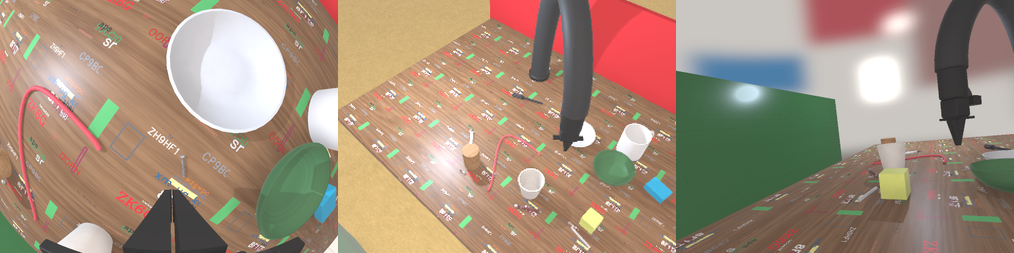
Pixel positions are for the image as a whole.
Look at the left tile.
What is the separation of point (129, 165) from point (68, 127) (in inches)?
3.48

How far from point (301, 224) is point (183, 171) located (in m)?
0.206

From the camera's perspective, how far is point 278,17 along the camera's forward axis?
0.143 metres

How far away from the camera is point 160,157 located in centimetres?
15.8

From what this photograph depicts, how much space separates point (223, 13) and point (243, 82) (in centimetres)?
7.8

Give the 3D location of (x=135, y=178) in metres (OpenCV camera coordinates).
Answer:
(-0.037, 0.058, 0.160)

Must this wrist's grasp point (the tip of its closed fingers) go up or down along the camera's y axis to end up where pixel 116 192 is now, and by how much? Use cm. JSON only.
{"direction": "down", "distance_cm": 3.1}

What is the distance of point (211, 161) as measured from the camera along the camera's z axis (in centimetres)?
15.9

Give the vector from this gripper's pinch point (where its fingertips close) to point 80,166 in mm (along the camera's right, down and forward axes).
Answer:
(-110, 2, 62)

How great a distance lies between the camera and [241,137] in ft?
0.514

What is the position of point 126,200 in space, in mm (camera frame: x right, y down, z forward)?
(-51, 89, 163)

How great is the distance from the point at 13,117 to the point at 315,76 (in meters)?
0.483

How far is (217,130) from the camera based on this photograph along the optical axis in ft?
0.512

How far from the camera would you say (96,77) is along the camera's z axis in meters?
0.151

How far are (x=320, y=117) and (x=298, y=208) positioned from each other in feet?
0.455

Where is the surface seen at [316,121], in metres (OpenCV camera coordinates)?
(0.200, -0.008, 0.139)

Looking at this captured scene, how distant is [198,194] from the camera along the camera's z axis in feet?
0.531

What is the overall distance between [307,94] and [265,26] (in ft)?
0.371

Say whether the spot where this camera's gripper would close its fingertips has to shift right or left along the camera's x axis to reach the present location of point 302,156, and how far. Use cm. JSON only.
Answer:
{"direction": "right", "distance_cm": 18.0}

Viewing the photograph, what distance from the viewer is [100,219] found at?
0.166m

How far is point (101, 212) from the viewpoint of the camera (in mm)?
165

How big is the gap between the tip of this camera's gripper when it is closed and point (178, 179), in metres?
0.064
